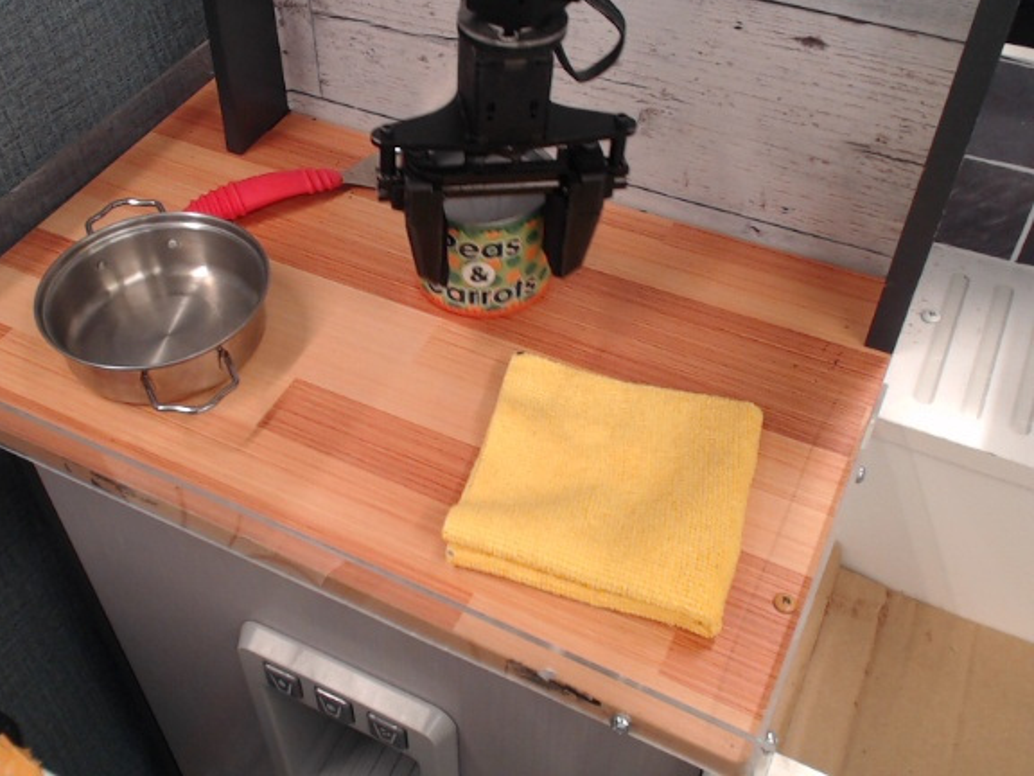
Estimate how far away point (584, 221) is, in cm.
43.8
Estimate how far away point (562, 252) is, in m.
0.45
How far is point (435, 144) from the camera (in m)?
0.41
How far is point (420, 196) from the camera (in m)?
0.42
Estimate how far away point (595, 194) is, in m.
0.43
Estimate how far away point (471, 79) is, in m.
0.41
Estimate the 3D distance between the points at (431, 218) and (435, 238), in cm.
1.0
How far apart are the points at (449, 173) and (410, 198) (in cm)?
2.1
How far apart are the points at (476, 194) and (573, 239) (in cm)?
4.4
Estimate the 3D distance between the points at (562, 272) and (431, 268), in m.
0.06
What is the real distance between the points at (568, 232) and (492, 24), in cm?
9.4
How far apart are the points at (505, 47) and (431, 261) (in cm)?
9.8
